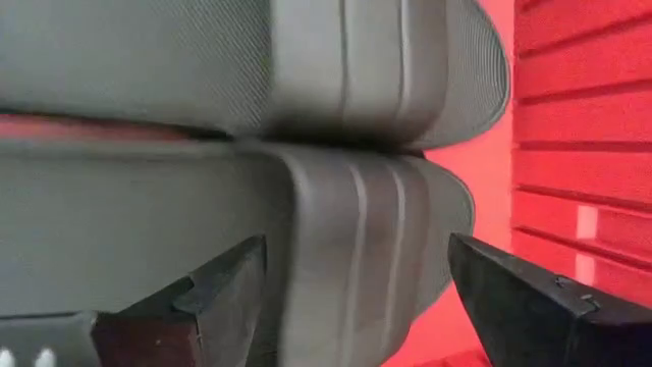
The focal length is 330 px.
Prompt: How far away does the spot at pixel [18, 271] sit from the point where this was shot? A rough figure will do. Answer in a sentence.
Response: In this image, the depth of the spot at pixel [18, 271] is roughly 15 cm.

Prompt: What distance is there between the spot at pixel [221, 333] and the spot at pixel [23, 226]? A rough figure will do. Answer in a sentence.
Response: The spot at pixel [23, 226] lies at a distance from the spot at pixel [221, 333] of about 14 cm.

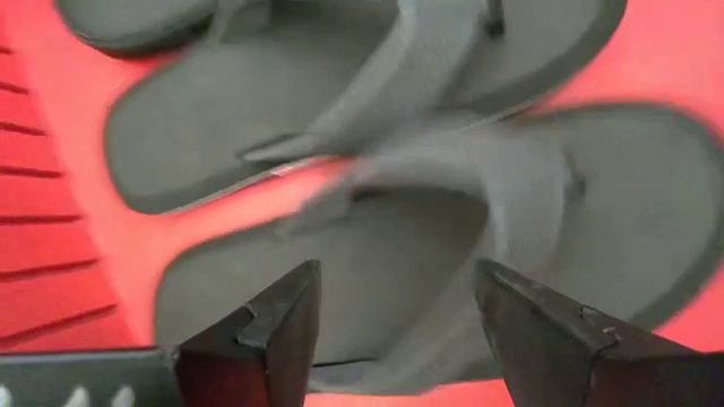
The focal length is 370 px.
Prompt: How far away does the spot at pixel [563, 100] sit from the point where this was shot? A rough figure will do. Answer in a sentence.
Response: In this image, the depth of the spot at pixel [563, 100] is roughly 18 cm.

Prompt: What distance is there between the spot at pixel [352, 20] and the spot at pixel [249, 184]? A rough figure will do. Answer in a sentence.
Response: The spot at pixel [249, 184] lies at a distance from the spot at pixel [352, 20] of about 10 cm.

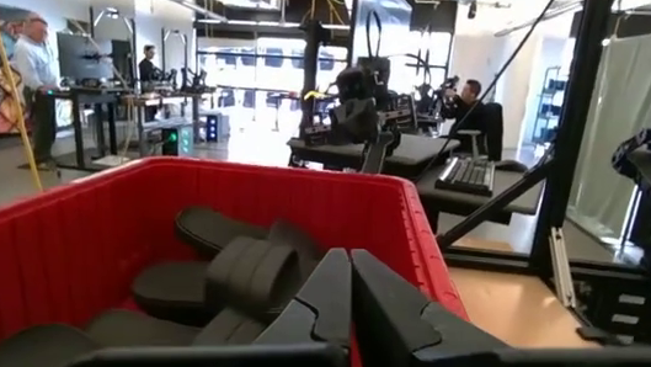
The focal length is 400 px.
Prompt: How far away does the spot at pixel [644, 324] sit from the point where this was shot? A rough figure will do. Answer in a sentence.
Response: In this image, the depth of the spot at pixel [644, 324] is roughly 78 cm.

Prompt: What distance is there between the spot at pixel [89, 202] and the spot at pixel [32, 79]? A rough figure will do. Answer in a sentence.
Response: The spot at pixel [32, 79] lies at a distance from the spot at pixel [89, 202] of about 455 cm.

